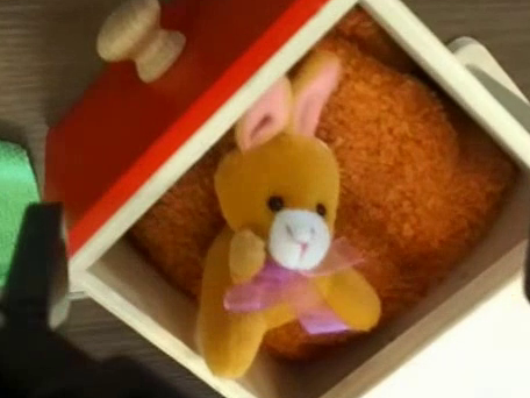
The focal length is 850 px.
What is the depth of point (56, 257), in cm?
13.5
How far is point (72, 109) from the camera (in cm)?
32.1
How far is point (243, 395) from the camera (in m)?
0.257
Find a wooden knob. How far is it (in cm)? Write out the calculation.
Pixel: (135, 41)
Opposite edges: (113, 12), (168, 67)
Size in the image = √((168 - 113)² + (67 - 12)²) = 78 px
Physical size ≈ 2.4 cm
Distance from the camera = focal length · physical size / size in the image = 850 · 2.4 / 78 = 26.2 cm
